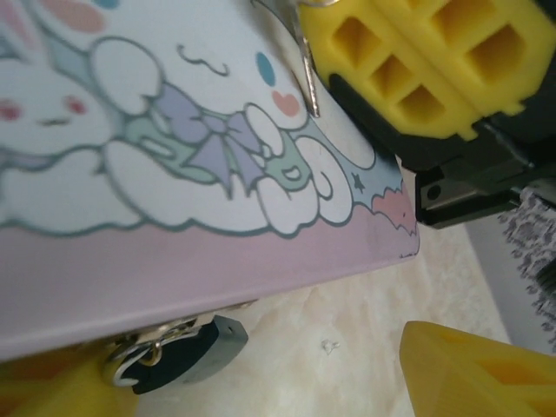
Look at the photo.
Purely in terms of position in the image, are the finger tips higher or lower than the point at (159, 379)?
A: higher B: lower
A
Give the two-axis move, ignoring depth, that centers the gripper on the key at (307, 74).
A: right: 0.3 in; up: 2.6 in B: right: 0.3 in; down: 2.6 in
A
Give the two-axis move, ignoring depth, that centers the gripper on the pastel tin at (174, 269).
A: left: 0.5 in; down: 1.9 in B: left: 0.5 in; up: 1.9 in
B
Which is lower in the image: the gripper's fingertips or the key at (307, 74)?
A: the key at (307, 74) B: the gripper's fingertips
B
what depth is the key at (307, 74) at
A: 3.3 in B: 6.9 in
A
